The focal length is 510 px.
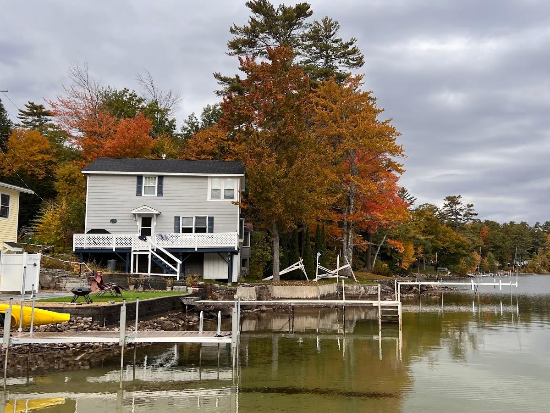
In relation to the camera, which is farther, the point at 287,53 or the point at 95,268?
the point at 287,53

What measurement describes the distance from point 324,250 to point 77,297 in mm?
24771

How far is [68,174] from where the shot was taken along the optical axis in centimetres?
4074

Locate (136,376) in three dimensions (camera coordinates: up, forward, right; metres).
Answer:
(-4.63, 14.16, -3.76)

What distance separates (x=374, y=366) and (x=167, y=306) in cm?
1088

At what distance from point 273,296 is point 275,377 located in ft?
53.5

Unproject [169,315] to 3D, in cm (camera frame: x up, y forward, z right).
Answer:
(-486, 2311, -470)

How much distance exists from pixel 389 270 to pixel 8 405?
49705 mm

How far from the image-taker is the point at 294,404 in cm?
1146

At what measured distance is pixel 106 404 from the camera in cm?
1174

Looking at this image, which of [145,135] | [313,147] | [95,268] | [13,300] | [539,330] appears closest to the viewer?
[13,300]

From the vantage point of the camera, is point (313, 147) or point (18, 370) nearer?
point (18, 370)

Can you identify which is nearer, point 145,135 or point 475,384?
point 475,384

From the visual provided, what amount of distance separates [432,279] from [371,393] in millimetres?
64790

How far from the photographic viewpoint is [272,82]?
37024 mm

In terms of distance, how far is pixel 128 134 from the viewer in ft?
136

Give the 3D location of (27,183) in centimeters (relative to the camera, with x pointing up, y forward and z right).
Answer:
(184, 4262, -1998)

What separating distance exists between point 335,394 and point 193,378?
13.3 ft

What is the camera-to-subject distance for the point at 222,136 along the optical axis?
141 ft

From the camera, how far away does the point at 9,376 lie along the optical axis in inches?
544

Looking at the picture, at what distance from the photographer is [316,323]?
2631 cm

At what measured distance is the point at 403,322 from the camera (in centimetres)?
2631

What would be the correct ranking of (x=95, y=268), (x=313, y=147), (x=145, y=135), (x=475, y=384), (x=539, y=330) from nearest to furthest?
(x=475, y=384), (x=539, y=330), (x=95, y=268), (x=313, y=147), (x=145, y=135)
